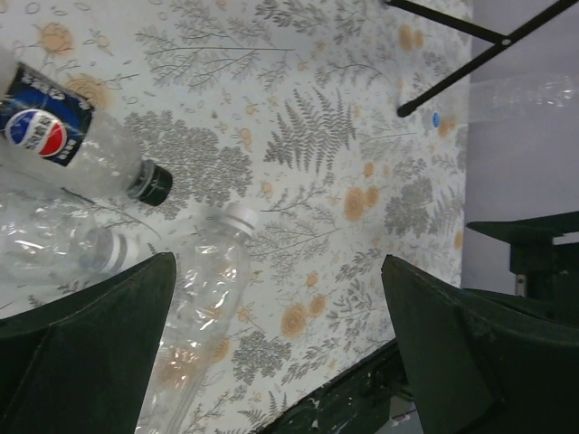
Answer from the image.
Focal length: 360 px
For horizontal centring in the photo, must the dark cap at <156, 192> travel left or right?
right
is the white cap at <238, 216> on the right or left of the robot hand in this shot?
left
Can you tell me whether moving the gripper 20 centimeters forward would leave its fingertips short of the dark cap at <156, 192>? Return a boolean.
False
